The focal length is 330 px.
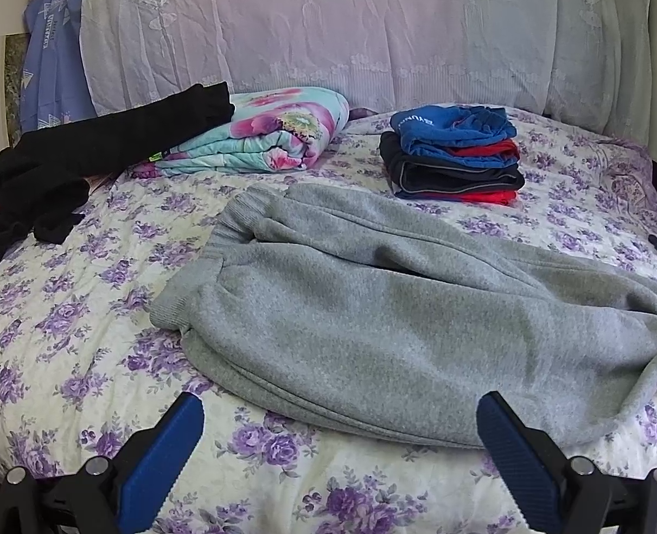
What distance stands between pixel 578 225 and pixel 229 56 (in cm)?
100.5

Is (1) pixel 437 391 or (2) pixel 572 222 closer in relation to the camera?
(1) pixel 437 391

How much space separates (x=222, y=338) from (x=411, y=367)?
0.396 feet

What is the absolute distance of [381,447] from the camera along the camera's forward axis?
183 millimetres

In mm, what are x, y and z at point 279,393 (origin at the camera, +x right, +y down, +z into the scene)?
(-30, 75, 187)

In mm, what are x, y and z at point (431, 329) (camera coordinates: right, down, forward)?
(79, 47, 245)

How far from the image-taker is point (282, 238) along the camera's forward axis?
0.315 m

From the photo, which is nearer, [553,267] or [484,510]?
[484,510]

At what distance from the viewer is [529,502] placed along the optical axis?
5.9 centimetres

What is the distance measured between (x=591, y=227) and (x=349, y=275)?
0.549 meters

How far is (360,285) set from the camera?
274 millimetres

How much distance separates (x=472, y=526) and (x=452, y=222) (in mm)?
411

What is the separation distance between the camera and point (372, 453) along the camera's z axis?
0.590 feet

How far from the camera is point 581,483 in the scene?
4.7 cm

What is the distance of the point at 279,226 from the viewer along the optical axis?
0.317 meters

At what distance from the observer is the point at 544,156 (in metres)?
0.720

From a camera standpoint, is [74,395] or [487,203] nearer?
[74,395]
